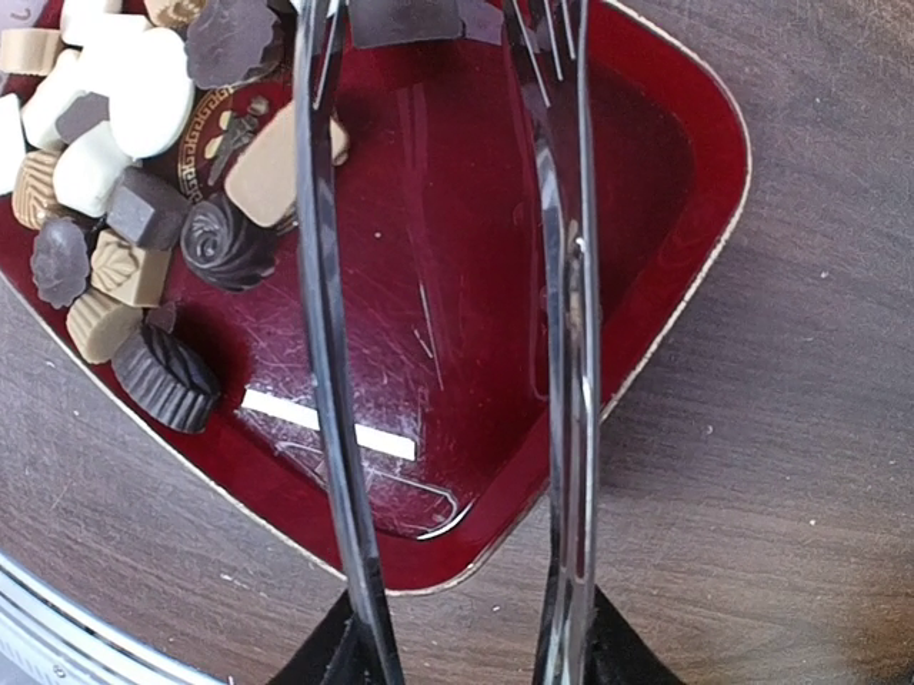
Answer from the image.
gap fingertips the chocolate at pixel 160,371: 10 cm
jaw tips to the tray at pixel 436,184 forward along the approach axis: 7 cm
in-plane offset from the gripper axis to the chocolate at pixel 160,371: 9 cm left, 3 cm up
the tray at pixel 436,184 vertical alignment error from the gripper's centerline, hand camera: 7 cm up
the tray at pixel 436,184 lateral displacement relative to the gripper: 1 cm left
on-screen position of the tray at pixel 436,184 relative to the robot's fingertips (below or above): above
